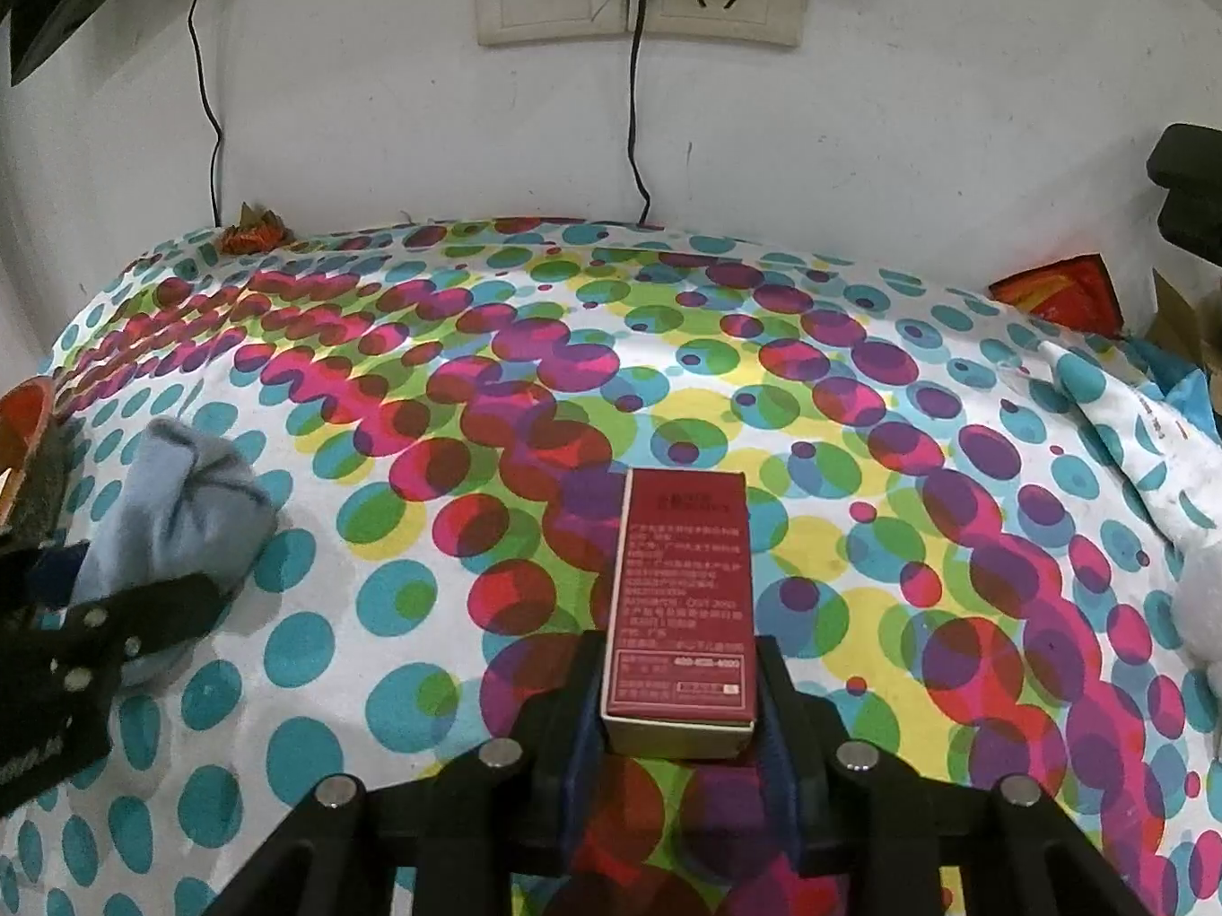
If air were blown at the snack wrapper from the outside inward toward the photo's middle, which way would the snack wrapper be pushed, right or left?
right

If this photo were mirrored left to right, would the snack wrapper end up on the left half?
no

